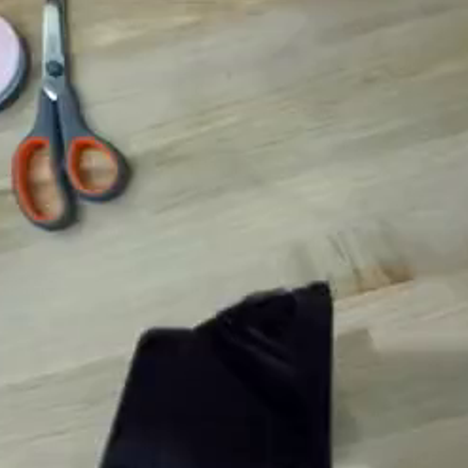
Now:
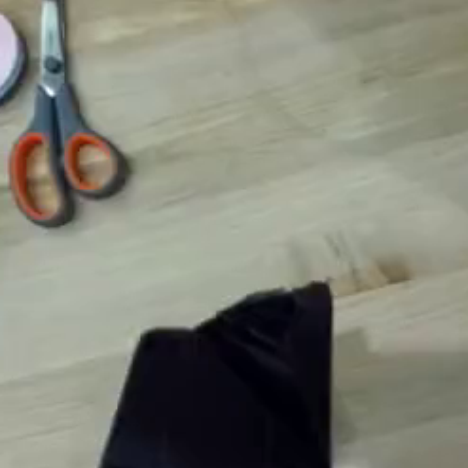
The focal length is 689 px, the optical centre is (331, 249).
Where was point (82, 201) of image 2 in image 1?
[85, 204]
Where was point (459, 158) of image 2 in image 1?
[460, 157]
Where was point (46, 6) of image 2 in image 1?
[47, 10]
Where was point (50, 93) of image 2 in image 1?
[52, 97]
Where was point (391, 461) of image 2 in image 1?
[393, 461]
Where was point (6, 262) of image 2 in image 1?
[10, 265]
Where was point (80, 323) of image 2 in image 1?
[84, 325]
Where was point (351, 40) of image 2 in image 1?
[351, 41]
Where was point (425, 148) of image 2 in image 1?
[426, 148]
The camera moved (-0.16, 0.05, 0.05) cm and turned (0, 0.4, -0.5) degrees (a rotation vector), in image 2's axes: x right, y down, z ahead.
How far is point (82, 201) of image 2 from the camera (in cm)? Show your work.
In image 1: (85, 204)
Lens distortion: small
With the camera's turn undone = (85, 204) rotated by (0, -0.4, 0.5) degrees = (80, 202)
Shift in x = 80 - 82 = -2 px, too small to triangulate
Depth by eye ≈ 48.4 cm
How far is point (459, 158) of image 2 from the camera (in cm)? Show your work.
In image 1: (460, 157)
Lens distortion: small
With the camera's turn undone = (460, 157) rotated by (0, -0.4, 0.5) degrees = (456, 158)
Shift in x = 456 - 459 = -3 px, too small to triangulate
Depth by eye ≈ 47.2 cm
